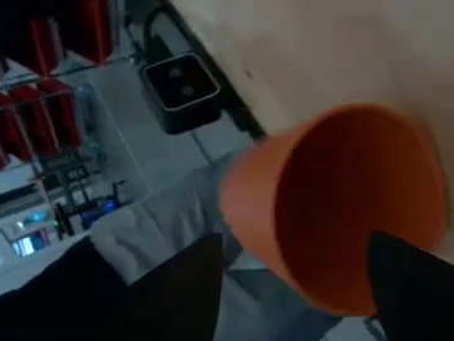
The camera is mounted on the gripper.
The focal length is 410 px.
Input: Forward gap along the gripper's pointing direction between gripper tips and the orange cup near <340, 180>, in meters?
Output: Something like 0.095 meters.
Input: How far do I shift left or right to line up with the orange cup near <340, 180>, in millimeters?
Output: Roughly 32 millimeters right for the orange cup near <340, 180>.
